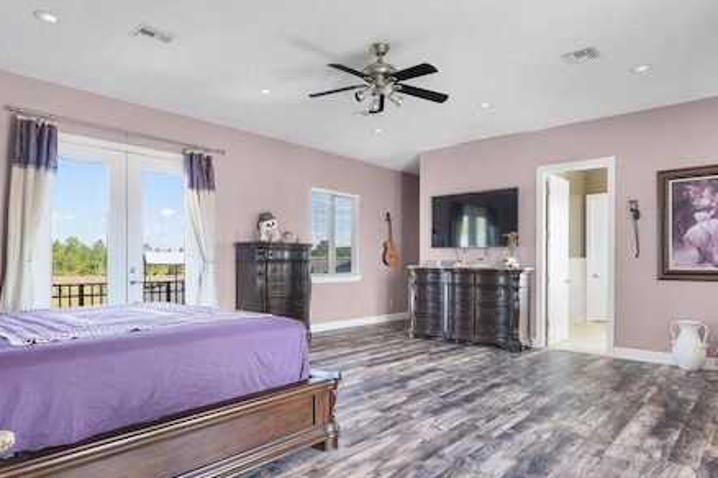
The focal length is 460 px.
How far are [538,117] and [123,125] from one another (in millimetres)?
4676

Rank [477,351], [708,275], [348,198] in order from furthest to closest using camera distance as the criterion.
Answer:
[348,198] > [477,351] > [708,275]

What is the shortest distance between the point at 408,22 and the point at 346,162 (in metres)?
4.44

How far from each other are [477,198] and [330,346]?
2.89m

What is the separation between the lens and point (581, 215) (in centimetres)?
819

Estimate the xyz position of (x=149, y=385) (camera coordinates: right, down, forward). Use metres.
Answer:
(-0.95, 0.68, 2.08)

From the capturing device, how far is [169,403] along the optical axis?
2.15m

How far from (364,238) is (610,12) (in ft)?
17.4

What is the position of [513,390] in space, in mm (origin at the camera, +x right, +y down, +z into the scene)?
(1366, 1345, 3977)

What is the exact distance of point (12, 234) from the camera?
13.8 feet

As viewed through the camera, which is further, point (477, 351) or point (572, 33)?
point (477, 351)

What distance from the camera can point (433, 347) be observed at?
587 centimetres

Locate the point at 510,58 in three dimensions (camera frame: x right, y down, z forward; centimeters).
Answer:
(127, -150, 395)

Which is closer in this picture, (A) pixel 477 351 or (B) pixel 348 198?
(A) pixel 477 351

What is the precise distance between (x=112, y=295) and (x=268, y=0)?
3.43 meters

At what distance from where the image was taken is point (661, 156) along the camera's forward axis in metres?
5.12

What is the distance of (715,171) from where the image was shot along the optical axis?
15.6 ft

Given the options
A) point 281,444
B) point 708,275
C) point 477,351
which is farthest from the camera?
point 477,351

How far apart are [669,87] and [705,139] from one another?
2.64 ft

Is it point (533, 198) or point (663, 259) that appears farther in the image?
point (533, 198)

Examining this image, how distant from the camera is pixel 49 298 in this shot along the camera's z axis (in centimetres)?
450

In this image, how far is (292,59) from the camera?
13.2ft

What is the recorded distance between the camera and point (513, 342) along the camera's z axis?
5.67m
